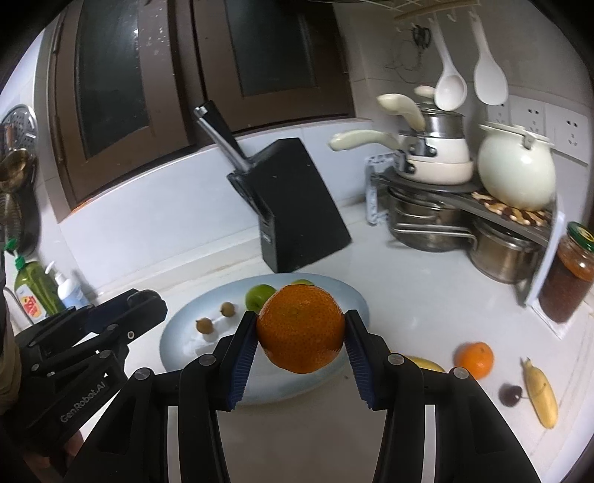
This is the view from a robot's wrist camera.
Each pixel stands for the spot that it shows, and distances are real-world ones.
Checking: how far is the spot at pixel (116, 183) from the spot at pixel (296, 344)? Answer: 504 mm
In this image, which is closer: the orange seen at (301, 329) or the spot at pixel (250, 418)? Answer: the orange seen at (301, 329)
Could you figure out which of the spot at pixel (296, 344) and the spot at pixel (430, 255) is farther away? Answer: the spot at pixel (430, 255)
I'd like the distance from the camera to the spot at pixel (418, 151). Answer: 338 mm
